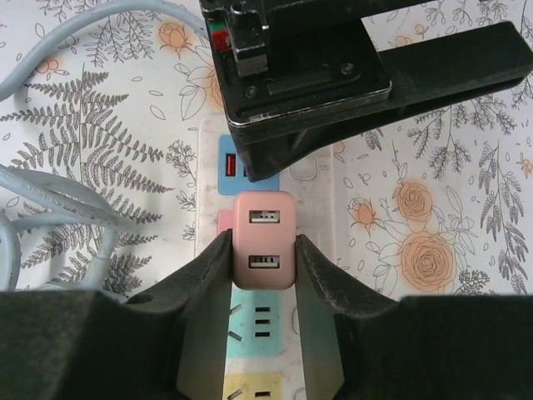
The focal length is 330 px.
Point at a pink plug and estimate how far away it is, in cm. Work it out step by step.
Position in the image: (264, 224)
Edges: (264, 191), (264, 288)
Apparent size = 288 − 191 = 97 px
Real size ≈ 3.8 cm
Depth = focal length × real size / apparent size = 330 × 3.8 / 97 = 12.9 cm
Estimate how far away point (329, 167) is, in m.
0.190
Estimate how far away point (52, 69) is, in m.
0.206
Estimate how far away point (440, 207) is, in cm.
22.9
